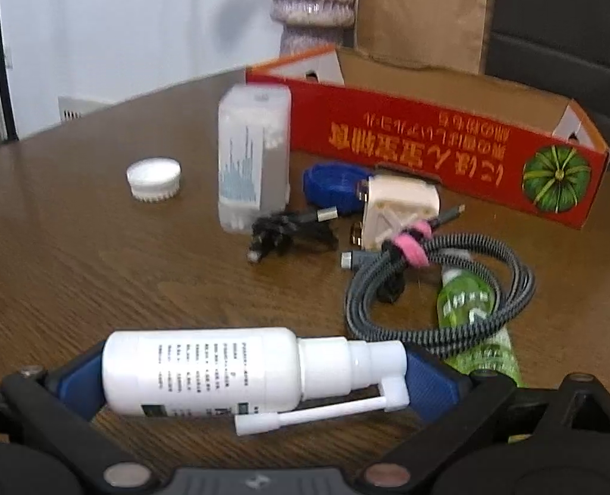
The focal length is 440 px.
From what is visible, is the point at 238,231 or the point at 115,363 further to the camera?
the point at 238,231

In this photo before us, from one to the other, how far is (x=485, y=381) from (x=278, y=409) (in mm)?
57

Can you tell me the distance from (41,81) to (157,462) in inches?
57.63

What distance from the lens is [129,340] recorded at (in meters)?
0.11

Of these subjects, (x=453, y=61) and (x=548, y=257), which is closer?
(x=548, y=257)

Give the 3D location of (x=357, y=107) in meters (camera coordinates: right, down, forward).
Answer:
(0.046, -0.117, 0.357)

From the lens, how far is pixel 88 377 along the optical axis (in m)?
0.10

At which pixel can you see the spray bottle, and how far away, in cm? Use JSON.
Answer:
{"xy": [222, 379], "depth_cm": 11.1}

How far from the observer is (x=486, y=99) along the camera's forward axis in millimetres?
506

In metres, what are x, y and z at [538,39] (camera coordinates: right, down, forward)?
(0.303, -0.259, 0.460)

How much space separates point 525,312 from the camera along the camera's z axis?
9.22 inches

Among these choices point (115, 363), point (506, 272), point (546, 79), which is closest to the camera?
point (115, 363)

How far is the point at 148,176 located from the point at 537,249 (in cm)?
29.1

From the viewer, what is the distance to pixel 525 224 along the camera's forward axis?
32.3 cm

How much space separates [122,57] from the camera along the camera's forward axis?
0.97 metres

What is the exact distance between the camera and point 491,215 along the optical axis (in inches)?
13.00

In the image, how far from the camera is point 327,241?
26.3 centimetres

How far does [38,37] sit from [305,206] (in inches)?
51.73
